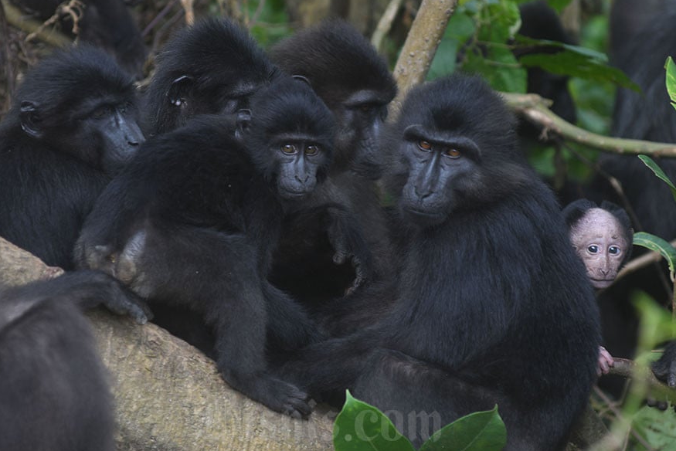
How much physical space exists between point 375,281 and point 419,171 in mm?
1150

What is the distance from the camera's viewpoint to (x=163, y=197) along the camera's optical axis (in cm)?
853

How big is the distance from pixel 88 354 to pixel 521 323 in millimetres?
2795

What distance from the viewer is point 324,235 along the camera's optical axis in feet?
31.9

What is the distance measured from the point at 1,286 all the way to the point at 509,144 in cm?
260

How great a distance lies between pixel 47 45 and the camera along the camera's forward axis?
15.2 metres

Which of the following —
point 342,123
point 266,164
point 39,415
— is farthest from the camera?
point 342,123

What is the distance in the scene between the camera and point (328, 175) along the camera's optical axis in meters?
10.6

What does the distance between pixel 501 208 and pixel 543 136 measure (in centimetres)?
461

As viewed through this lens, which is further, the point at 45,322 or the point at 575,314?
the point at 575,314

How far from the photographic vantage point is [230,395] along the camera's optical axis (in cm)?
782

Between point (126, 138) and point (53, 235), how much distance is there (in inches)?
35.6

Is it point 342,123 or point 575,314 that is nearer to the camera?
point 575,314

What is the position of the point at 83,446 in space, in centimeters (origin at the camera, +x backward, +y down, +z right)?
(-582, 66, -75)

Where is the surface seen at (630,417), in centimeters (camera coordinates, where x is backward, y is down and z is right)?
(-323, 32, 48)

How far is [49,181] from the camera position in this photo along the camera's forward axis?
931 cm

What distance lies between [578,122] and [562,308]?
38.1ft

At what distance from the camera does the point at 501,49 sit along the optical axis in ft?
47.4

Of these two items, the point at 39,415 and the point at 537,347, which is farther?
the point at 537,347

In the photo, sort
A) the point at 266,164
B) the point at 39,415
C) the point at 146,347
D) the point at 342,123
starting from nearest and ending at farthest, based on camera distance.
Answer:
the point at 39,415
the point at 146,347
the point at 266,164
the point at 342,123

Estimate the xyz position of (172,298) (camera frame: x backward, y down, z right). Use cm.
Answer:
(-830, 31, -70)

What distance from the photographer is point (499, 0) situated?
46.5ft

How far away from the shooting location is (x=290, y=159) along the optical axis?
925 cm
